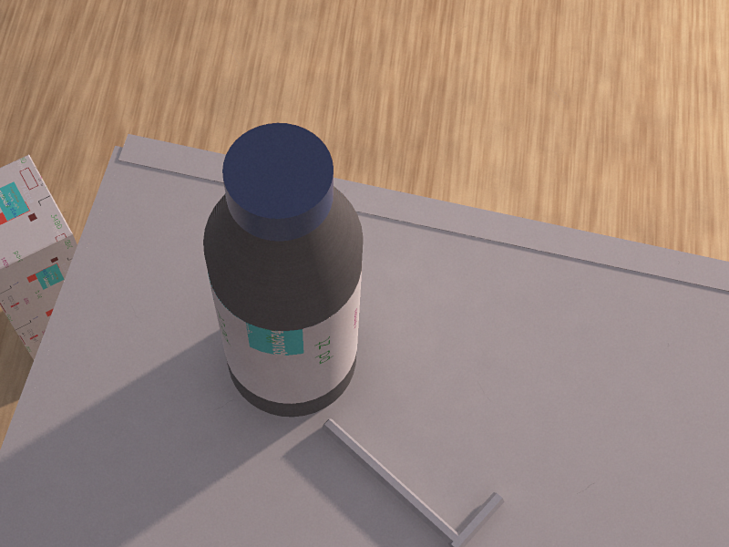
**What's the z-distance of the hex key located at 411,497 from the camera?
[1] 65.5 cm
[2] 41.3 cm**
[2] 41.3 cm

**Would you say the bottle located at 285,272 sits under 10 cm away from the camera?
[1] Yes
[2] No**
[2] No

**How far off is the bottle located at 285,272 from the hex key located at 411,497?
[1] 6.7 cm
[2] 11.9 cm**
[2] 11.9 cm

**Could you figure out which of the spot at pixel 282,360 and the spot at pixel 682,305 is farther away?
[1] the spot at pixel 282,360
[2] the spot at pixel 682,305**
[2] the spot at pixel 682,305

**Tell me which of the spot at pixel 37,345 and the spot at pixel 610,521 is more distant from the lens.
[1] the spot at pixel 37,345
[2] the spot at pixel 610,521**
[1] the spot at pixel 37,345

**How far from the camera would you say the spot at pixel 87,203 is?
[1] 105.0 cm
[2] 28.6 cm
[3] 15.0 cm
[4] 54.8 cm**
[1] 105.0 cm

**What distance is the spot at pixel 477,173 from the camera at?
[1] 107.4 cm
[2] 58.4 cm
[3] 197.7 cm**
[1] 107.4 cm

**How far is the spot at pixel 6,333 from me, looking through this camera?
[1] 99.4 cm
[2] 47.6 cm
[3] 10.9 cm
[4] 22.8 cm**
[1] 99.4 cm

